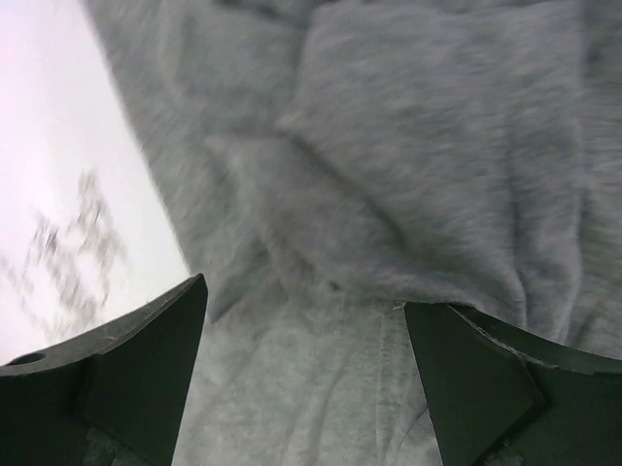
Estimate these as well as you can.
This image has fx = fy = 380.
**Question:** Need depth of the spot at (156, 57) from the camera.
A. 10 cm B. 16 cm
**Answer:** B

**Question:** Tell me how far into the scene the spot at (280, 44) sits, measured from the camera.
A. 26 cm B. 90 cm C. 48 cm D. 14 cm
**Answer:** D

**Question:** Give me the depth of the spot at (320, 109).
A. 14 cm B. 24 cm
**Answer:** A

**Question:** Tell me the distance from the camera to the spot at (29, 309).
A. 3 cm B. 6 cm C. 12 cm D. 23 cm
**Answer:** D

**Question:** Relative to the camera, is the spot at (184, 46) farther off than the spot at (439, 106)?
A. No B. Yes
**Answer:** B

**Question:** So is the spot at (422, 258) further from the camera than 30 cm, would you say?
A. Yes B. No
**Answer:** B

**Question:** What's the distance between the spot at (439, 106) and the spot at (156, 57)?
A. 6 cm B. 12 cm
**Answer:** B

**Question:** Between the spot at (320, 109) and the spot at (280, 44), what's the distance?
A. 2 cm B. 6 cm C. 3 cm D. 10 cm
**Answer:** C

